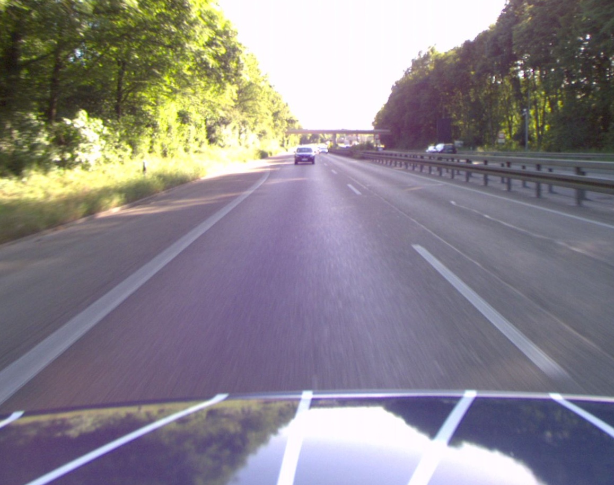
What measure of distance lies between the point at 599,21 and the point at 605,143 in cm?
1020

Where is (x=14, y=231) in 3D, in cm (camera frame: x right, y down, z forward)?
(-523, -25, 873)

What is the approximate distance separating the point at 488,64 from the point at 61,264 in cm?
5875

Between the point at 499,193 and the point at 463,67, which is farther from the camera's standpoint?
the point at 463,67

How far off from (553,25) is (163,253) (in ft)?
142

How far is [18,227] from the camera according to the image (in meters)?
8.96

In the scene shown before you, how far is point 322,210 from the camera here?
41.0ft

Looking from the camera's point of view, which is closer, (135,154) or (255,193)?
(255,193)

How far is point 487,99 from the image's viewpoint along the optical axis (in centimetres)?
6538

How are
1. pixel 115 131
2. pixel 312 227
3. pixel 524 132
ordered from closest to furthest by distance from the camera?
1. pixel 312 227
2. pixel 115 131
3. pixel 524 132

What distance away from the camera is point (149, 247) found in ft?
28.2

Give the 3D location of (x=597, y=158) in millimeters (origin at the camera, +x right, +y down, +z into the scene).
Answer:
(21129, -6199, 34493)

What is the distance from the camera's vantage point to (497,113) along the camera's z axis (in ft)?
216

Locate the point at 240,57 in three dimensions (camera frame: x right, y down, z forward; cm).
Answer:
(-277, -772, 1907)

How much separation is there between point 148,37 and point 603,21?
90.1 ft

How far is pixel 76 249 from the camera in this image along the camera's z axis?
27.8 ft

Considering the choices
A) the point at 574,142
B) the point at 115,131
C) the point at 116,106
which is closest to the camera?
the point at 115,131

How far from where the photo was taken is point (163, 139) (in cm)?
3011

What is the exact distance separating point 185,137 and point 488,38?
43175 millimetres

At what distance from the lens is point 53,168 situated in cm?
1659

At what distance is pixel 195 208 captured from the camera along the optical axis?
13.6 m

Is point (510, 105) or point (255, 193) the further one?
point (510, 105)

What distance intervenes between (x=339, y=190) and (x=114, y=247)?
1043 centimetres
